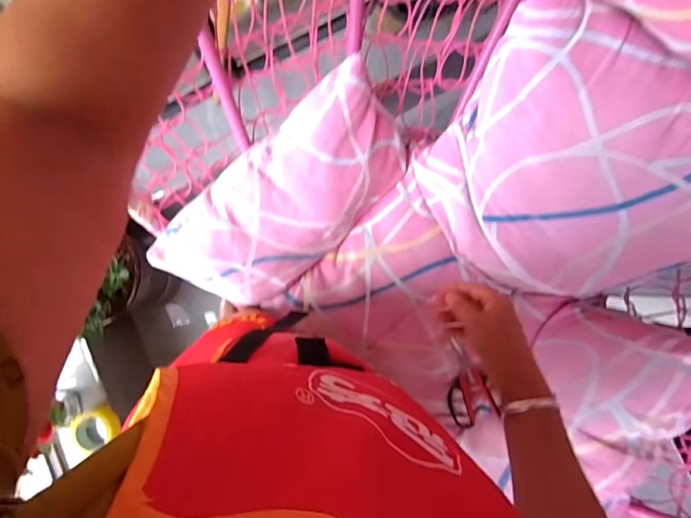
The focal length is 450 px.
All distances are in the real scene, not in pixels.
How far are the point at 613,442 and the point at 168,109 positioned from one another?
76.1 cm

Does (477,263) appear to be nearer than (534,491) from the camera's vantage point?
No

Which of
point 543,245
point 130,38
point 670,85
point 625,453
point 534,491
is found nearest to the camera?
point 130,38

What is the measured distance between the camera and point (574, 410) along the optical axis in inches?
26.38

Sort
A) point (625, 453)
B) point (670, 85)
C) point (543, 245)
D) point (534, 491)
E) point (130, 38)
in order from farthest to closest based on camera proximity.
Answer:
point (543, 245)
point (625, 453)
point (670, 85)
point (534, 491)
point (130, 38)

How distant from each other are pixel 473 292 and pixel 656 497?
44.3cm

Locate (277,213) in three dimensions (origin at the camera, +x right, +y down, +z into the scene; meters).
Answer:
(-0.107, -0.071, 0.686)

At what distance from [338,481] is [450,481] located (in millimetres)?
72

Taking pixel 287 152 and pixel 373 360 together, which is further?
pixel 373 360

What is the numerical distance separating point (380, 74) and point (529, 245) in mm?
354

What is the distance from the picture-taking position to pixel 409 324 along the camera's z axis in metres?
0.79

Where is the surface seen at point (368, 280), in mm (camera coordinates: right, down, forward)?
(36, 38, 792)

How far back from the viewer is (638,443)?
64.0 cm

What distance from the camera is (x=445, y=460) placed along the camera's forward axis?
255mm

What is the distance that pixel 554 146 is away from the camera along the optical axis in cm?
64.8

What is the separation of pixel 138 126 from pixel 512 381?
0.40 metres

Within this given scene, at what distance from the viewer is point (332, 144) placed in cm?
67.6

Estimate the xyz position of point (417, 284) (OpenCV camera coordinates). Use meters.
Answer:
(0.121, 0.045, 0.795)

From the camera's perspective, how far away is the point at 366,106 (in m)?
0.69

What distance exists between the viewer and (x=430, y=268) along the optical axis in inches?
31.30

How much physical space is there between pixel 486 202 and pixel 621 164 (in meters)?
0.18

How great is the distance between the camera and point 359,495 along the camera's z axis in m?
0.21

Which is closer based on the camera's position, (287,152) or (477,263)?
(287,152)
